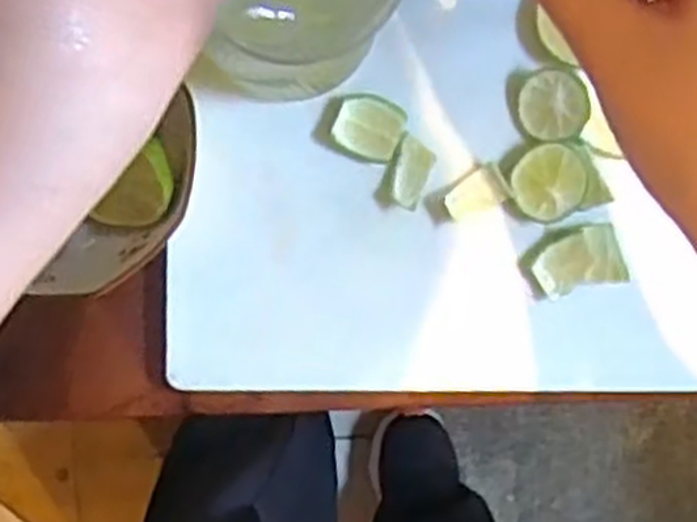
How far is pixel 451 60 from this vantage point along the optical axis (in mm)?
425

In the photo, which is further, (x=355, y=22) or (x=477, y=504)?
(x=477, y=504)

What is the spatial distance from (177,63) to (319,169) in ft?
0.73

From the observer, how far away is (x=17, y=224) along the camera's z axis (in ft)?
0.61

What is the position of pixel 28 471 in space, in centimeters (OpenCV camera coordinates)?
(-38.4, 25.2, 118.7)

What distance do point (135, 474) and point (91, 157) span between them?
3.479 feet

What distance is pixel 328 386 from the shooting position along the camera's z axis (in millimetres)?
444

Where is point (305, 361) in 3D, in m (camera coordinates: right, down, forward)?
(-0.019, 0.045, 0.442)

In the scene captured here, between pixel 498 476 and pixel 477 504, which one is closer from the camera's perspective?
pixel 477 504

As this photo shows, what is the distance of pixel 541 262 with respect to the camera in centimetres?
43.5

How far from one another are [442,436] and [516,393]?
0.74 m

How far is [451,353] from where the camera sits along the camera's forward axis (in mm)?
444

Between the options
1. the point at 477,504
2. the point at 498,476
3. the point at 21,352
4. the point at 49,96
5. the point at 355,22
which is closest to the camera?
the point at 49,96

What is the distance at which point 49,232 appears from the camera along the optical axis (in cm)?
19.1

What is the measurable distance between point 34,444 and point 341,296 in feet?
2.79

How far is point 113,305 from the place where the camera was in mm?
428

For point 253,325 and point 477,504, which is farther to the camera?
point 477,504

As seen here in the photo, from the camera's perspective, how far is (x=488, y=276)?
0.44 meters

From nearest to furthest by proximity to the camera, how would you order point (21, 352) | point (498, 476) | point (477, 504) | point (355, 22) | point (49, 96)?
point (49, 96), point (355, 22), point (21, 352), point (477, 504), point (498, 476)

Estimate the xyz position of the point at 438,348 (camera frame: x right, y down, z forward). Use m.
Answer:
(0.041, 0.039, 0.443)

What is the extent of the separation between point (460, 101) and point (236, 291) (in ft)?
0.42

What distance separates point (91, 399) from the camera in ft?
1.43

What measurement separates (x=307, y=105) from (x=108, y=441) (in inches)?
33.73
